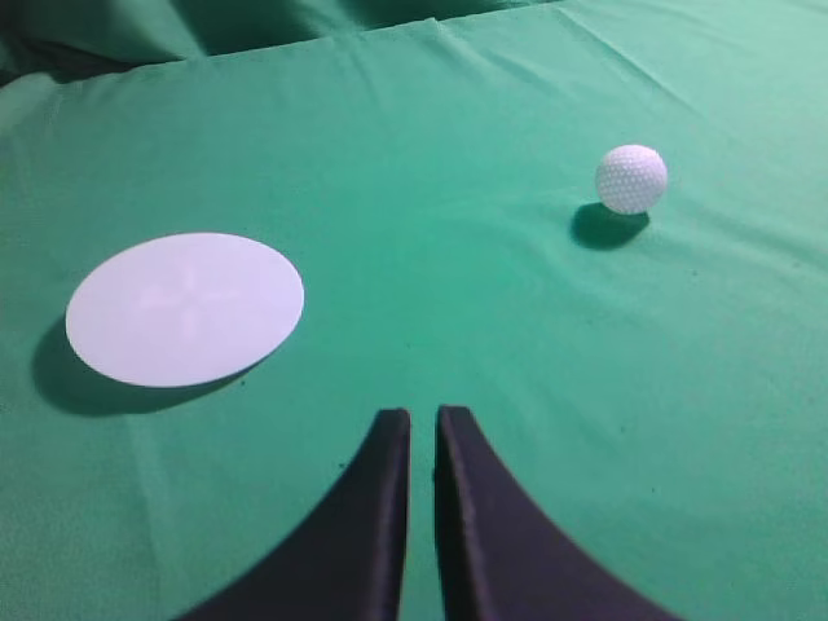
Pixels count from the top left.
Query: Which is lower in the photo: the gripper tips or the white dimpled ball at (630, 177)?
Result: The gripper tips.
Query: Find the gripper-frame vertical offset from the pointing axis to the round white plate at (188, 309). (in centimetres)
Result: 5.9 down
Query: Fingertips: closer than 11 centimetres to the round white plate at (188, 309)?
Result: No.
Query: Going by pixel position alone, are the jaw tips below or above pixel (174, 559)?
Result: Above.
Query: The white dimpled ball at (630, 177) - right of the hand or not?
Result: Yes.
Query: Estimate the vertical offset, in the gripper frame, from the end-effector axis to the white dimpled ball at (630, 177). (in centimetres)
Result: 0.3 up
